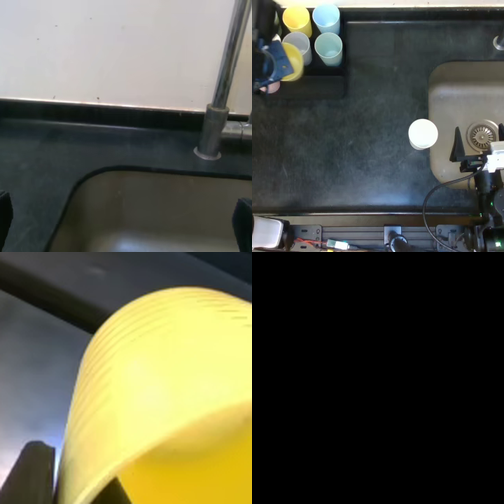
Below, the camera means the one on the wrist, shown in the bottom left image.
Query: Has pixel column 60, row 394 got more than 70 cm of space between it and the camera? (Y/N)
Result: N
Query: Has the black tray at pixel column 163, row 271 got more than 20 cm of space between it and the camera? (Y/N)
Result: Y
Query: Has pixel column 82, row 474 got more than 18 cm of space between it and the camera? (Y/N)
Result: N
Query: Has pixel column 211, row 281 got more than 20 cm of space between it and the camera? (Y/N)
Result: Y
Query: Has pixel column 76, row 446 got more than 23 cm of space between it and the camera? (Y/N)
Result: N
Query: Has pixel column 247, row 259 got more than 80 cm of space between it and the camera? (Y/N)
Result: N
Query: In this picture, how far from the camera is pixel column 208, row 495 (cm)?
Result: About 15.2 cm
